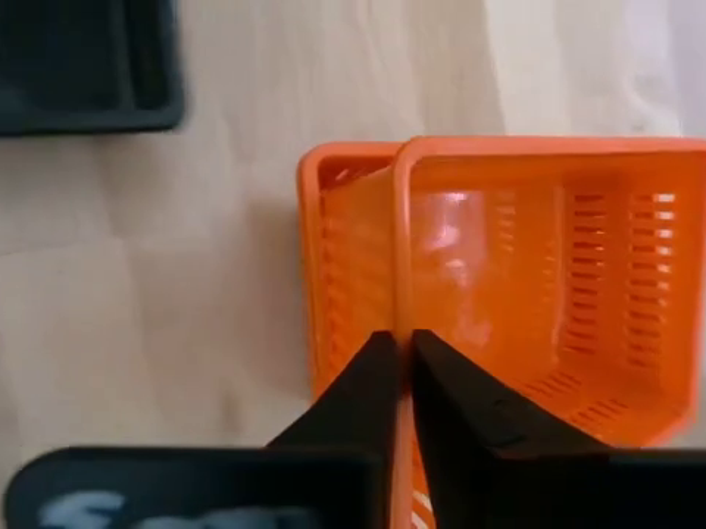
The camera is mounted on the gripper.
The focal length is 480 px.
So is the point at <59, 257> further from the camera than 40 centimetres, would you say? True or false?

False

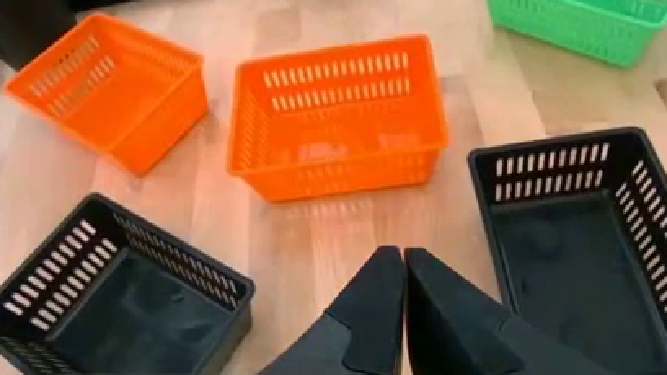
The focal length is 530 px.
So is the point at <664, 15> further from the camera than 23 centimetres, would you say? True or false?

True

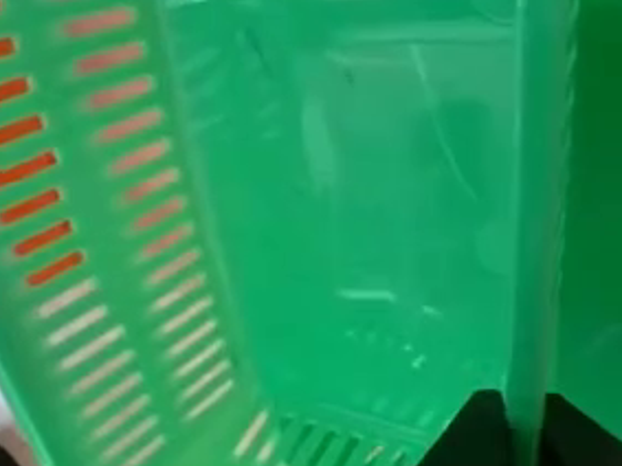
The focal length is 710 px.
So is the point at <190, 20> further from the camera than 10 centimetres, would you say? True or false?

True

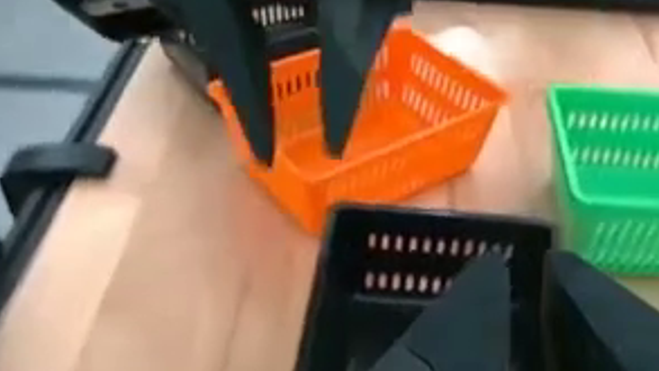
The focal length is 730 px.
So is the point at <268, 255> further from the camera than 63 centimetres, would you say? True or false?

False

